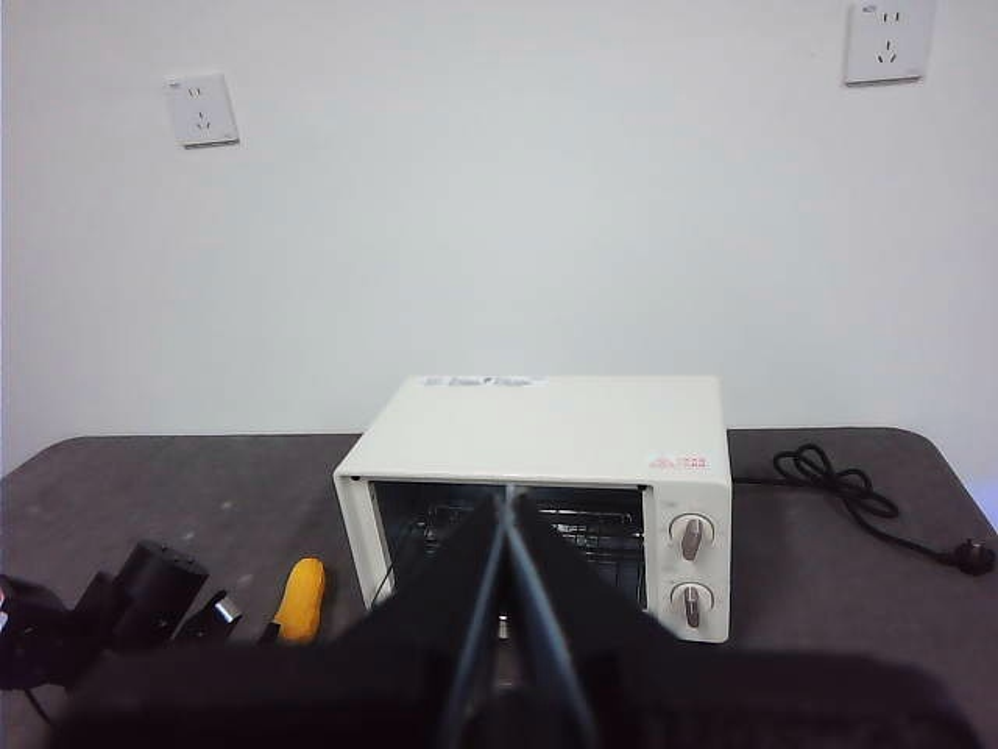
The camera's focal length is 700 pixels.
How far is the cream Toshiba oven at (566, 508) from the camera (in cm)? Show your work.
True size ≈ 35.3 cm
Opposite edges: (342, 508), (730, 508)
Size in the image = 730 − 342 = 388 px
Depth = focal length × true size / size in the image = 700 × 35.3 / 388 = 63.7 cm
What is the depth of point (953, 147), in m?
0.851
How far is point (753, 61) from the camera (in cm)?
84.2
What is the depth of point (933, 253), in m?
0.906
